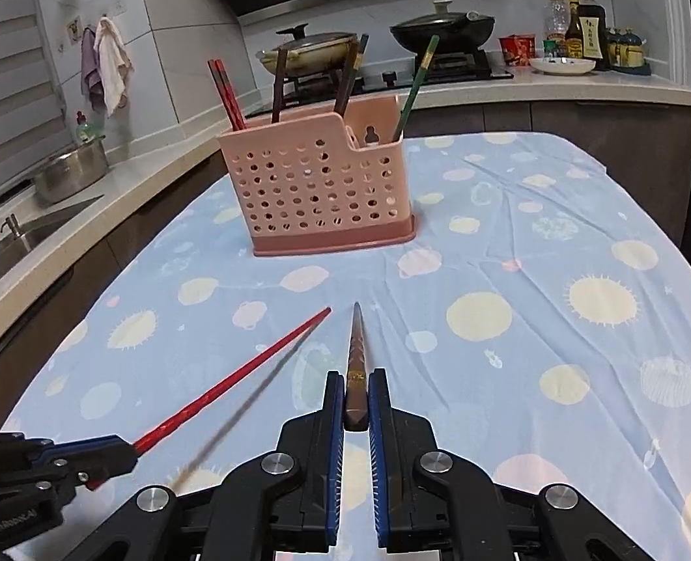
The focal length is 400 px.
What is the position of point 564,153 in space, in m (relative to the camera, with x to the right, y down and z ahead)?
(0.343, -0.201, 0.548)

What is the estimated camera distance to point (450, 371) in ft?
0.85

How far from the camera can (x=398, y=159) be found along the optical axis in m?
0.37

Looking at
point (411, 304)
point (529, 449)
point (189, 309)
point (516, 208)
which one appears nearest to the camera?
point (529, 449)

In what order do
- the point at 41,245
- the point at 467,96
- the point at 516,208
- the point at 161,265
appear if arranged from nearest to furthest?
the point at 516,208 → the point at 161,265 → the point at 41,245 → the point at 467,96

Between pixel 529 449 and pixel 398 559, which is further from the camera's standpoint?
pixel 529 449

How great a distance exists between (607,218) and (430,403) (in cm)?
30.4

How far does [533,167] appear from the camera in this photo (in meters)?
0.52

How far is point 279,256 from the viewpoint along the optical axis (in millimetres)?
443

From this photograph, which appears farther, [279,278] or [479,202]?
[479,202]

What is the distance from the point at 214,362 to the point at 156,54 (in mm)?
1014

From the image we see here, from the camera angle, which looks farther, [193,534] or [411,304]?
[411,304]

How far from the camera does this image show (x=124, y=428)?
0.27m

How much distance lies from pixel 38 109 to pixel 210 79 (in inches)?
23.93

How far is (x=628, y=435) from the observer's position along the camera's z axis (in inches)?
7.10

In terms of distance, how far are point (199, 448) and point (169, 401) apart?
6.2 centimetres

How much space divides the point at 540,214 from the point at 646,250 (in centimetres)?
12.8

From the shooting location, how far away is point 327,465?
0.08 meters

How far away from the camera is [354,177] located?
0.38m

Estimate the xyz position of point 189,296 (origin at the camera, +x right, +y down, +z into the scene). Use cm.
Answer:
(-16.8, 1.7, 41.3)

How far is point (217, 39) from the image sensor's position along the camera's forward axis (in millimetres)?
1198

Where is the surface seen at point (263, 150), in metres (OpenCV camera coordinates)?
(-0.082, -0.129, 0.380)

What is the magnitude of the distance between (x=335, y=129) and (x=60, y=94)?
127.3 cm
